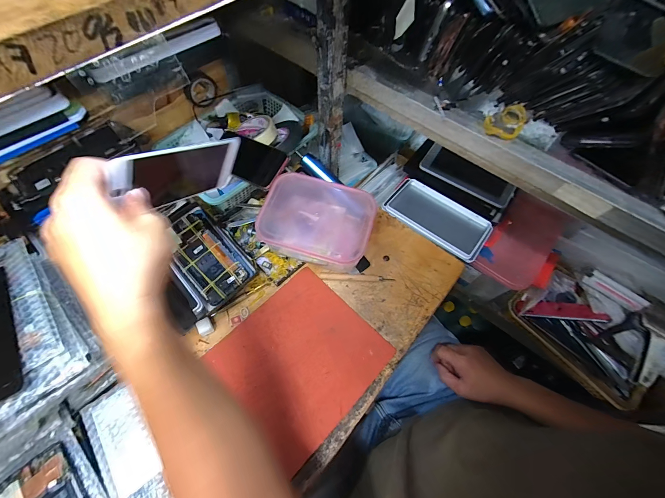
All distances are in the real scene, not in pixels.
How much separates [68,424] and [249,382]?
22.3 cm

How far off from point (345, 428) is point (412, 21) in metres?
0.527

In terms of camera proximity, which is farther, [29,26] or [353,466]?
[353,466]

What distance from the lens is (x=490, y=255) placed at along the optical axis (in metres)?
0.546

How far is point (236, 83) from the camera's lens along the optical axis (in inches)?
21.96

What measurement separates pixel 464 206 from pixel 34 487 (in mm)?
728

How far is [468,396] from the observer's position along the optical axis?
453 mm

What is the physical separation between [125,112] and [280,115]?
259 mm

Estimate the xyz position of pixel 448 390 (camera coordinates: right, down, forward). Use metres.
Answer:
(0.197, 0.240, 0.485)

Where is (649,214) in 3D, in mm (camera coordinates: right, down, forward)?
(305, -33, 276)

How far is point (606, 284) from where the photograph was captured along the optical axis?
51.7 cm

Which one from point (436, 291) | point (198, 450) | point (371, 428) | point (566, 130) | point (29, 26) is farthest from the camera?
point (371, 428)

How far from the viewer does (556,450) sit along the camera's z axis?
29.9 centimetres

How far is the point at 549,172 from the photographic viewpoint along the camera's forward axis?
305 mm

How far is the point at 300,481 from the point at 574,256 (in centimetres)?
60.2

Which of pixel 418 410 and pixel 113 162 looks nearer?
pixel 113 162

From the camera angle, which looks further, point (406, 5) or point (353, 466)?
point (353, 466)

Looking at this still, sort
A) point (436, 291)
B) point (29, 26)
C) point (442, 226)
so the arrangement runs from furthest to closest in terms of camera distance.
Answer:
point (442, 226) → point (436, 291) → point (29, 26)

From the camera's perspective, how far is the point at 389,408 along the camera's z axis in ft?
1.755

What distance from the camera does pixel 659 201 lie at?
0.274 m

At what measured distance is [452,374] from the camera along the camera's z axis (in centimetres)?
48.9

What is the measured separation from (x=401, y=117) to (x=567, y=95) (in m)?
0.177

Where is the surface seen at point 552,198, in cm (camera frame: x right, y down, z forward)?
(25.0, -5.7, 32.5)
